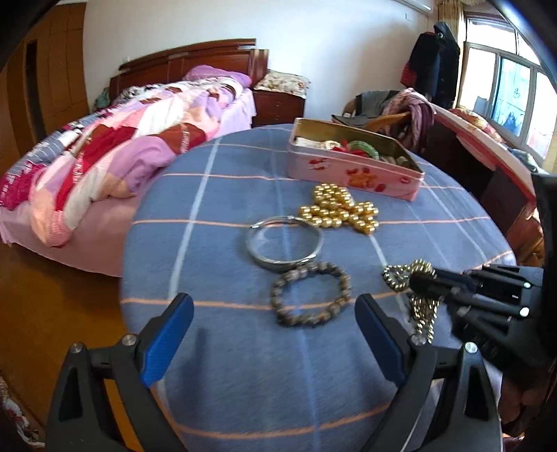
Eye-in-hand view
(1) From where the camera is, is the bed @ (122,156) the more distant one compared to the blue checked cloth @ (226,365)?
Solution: yep
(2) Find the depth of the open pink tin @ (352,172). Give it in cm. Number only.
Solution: 25.2
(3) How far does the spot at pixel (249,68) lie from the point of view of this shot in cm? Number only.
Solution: 163.3
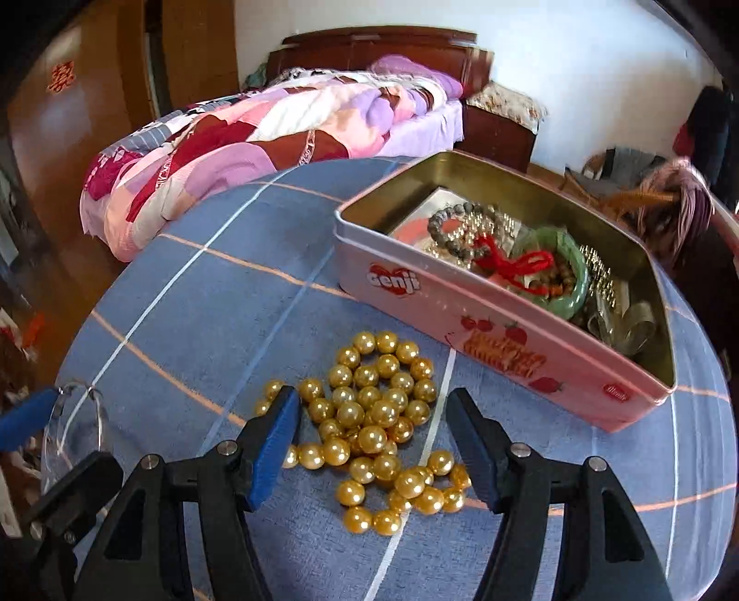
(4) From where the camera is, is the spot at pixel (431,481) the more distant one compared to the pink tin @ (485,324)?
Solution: nope
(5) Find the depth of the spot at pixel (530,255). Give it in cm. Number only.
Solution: 13.8
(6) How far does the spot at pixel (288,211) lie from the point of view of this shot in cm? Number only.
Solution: 20.2
